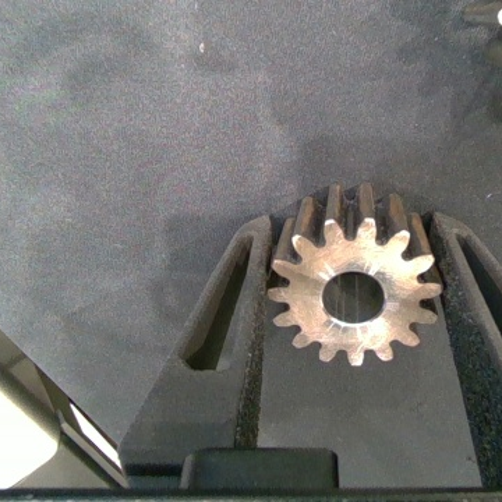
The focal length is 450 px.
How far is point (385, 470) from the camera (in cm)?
17.2
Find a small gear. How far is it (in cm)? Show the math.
Pixel: (339, 248)
Opposite edges: (272, 263), (440, 286)
Apparent size = sqrt((440 - 272)**2 + (286 - 263)**2) = 170 px
Actual size ~ 3.8 cm
Distance = focal length * actual size / apparent size = 450 * 3.8 / 170 = 10.1 cm
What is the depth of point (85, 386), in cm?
16.4
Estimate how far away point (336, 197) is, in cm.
11.3
